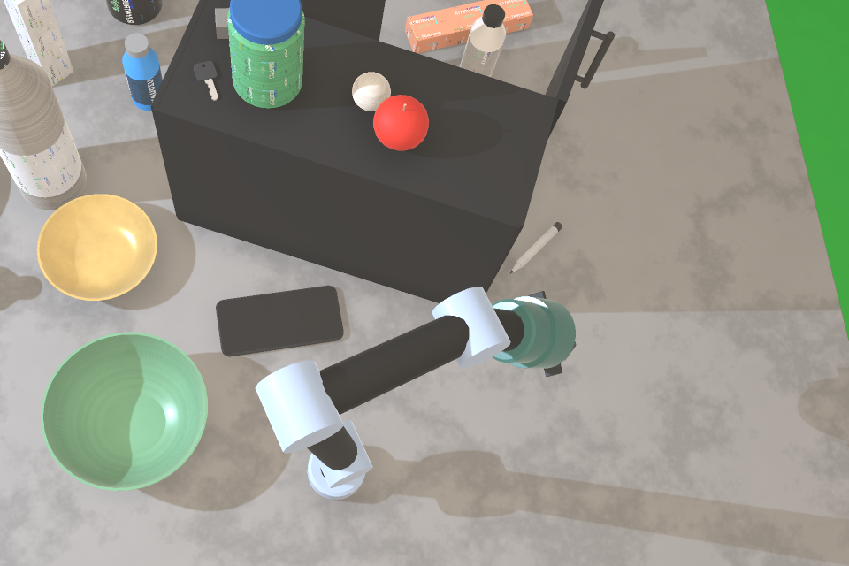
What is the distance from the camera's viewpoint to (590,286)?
1405 millimetres

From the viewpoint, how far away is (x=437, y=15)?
1489mm

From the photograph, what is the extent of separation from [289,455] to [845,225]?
1.889 m

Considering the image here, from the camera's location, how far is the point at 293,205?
3.971ft

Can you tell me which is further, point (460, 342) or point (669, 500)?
point (669, 500)

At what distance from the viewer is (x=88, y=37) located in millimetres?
1438

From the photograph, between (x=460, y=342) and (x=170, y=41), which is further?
(x=170, y=41)

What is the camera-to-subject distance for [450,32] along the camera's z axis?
148.2cm

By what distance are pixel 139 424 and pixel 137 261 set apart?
0.218m

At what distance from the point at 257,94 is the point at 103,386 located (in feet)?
1.433

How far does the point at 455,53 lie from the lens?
59.54 inches

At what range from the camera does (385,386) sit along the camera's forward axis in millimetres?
870

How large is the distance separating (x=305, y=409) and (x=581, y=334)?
2.121 feet

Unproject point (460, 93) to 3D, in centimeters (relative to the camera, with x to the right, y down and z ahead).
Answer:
(4.1, -21.8, 114.7)

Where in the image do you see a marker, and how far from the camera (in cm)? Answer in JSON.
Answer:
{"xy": [537, 247], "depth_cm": 140.2}

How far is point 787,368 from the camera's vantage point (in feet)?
4.597

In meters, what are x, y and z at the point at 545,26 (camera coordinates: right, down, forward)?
(0.188, -0.400, 1.553)

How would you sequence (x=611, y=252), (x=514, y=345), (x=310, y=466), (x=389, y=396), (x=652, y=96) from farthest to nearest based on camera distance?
(x=652, y=96), (x=611, y=252), (x=389, y=396), (x=310, y=466), (x=514, y=345)

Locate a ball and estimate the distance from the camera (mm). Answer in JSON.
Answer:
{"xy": [370, 90], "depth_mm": 1086}
